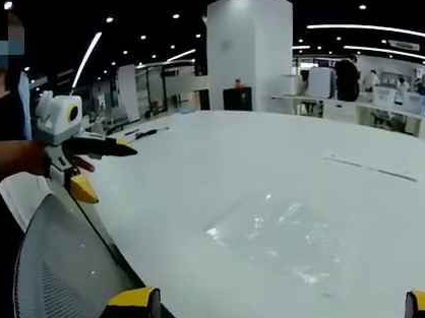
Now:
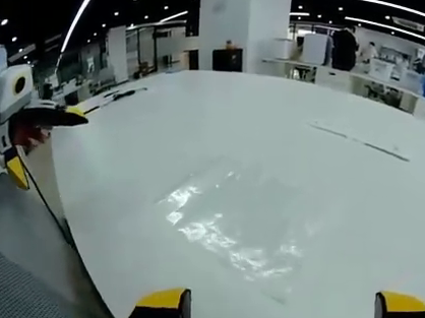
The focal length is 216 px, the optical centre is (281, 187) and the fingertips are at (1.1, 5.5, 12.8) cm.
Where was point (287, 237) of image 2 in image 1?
[323, 251]
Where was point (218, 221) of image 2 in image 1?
[262, 242]
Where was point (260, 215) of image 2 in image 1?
[298, 236]
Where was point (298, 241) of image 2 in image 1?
[333, 254]
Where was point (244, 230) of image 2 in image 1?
[287, 248]
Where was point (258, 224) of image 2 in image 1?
[298, 242]
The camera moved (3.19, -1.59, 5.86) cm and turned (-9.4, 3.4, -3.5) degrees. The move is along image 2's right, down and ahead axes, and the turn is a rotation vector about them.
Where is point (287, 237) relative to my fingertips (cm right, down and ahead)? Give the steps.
Same point in image 1: (323, 251)
Lens distortion: too large to triangulate
Depth ≈ 26.8 cm
Right of the camera = (x - centre x) * depth / focal length = (287 - 281) * 26.8 / 216 = 0.7 cm
Down from the camera = (y - centre y) * depth / focal length = (237 - 187) * 26.8 / 216 = 6.2 cm
From the fingertips = (right, down, depth) - fingertips = (0.7, 6.2, 26.8) - (1.1, 5.5, 12.8) = (-0.4, 0.7, 14.0) cm
Between the fingers? no
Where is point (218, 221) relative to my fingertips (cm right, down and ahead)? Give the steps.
Same point in image 1: (262, 242)
Lens distortion: too large to triangulate
Depth ≈ 27.7 cm
Right of the camera ≈ -8.5 cm
Down from the camera ≈ 4.6 cm
From the fingertips = (right, down, depth) - fingertips = (-8.5, 4.6, 27.7) - (1.1, 5.5, 12.8) = (-9.6, -0.9, 14.9) cm
Between the fingers? no
